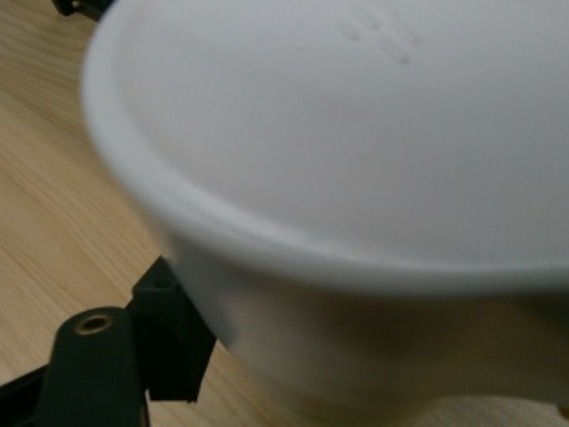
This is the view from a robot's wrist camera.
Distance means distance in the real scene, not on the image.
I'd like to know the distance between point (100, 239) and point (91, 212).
1.8 cm

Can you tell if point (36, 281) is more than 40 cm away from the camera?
no

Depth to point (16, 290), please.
17.4 cm

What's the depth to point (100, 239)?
18.5 cm

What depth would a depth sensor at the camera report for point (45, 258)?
18.2 cm

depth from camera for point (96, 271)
17.5 cm

